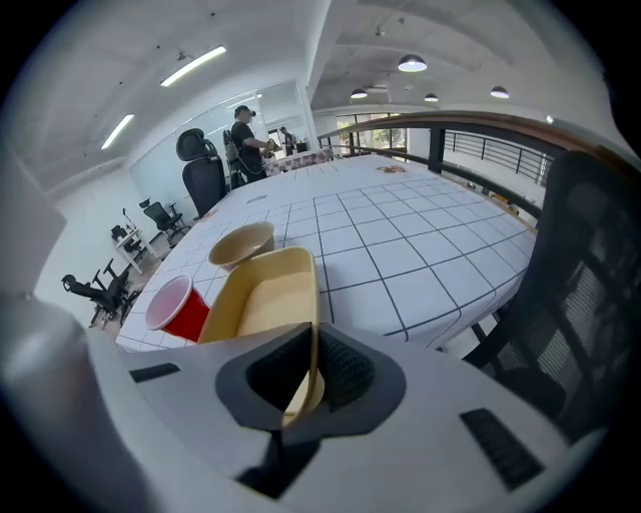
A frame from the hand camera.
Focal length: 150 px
(1) Between point (436, 318) and the dish near (262, 296), what's the distance?
Solution: about 202 mm
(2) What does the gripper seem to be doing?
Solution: It seems to be gripping the edge of a yellow tray on the table.
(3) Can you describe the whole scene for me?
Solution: A gripper is at the edge of a table covered with a white checked cloth, where a yellow tray, a tan bowl and a red cup sit close together. Black office chairs stand around the bright white room, and a person in dark clothes and a cap is standing in the background. A railing runs along the right side, and lights hang from the ceiling.
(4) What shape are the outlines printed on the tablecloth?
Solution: Squares in a grid
(5) Does point (436, 318) sit beyond the 60 mm mark from the camera? Yes or no?
Solution: yes
